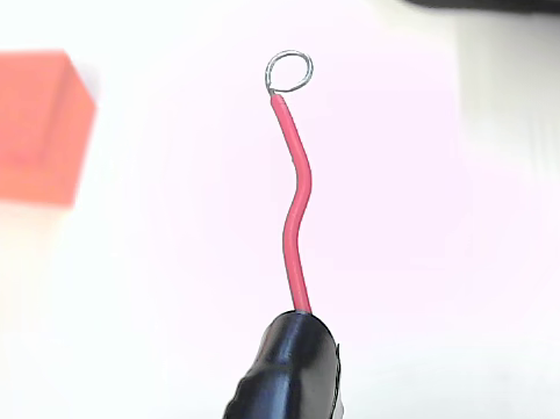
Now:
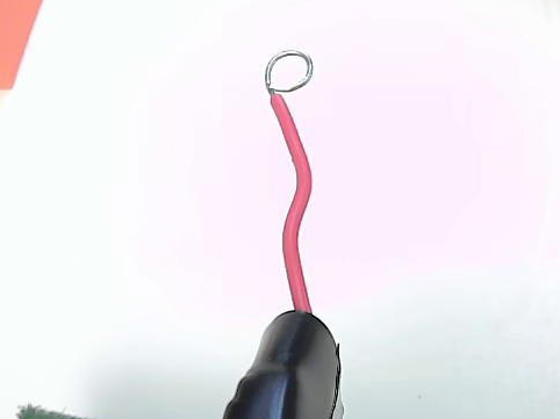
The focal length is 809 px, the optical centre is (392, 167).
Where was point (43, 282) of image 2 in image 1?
[105, 374]
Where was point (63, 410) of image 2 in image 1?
out of view
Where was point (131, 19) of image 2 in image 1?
[174, 147]
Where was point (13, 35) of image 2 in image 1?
[69, 157]
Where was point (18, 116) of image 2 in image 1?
[75, 229]
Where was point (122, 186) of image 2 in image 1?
[173, 297]
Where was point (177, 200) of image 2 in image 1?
[220, 311]
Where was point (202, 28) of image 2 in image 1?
[238, 161]
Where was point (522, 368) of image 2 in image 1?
out of view
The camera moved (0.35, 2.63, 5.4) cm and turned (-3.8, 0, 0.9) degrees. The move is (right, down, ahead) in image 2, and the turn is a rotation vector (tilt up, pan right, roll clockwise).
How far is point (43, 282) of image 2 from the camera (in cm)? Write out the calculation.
In image 1: (105, 374)
Lens distortion: too large to triangulate
Depth by eye ≈ 24.0 cm
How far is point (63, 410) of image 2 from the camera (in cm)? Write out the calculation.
In image 1: out of view, so can't triangulate
Depth by eye ≈ 22.2 cm
